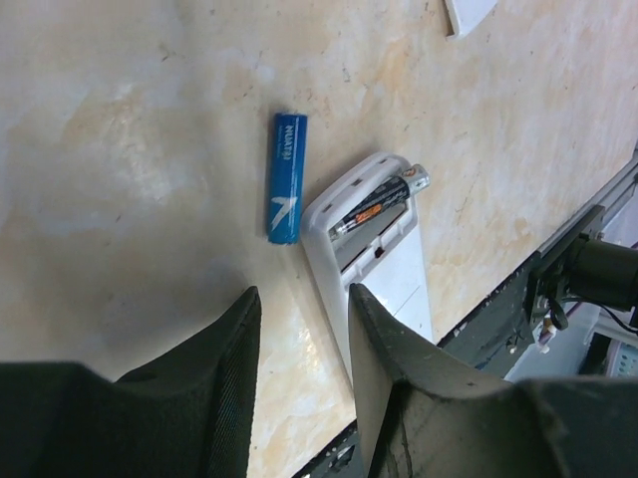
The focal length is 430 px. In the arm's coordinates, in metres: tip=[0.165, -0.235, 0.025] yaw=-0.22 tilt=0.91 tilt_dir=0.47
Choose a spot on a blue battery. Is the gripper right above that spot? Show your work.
Blue battery: pixel (289, 123)
Spot straight below the gripper: (278, 281)
Gap right in the picture ≈ -0.003 m
Gap up in the picture ≈ 0.058 m
Picture right, in the arm's axes = (cos(yaw), sin(yaw)) = (cos(-0.22), sin(-0.22)) = (0.976, -0.218)
Picture up, in the arm's axes = (-sin(yaw), cos(yaw)) = (0.218, 0.976)
Move = gap right × picture right + gap up × picture up = -0.003 × (0.976, -0.218) + 0.058 × (0.218, 0.976) = (0.010, 0.057) m
Goal = tip + move = (0.165, -0.235) + (0.010, 0.057) = (0.175, -0.178) m
Distance to move = √(0.010² + 0.057²) = 0.058 m
Lined up (within 0.02 m)? 0.058 ≥ 0.02, so no
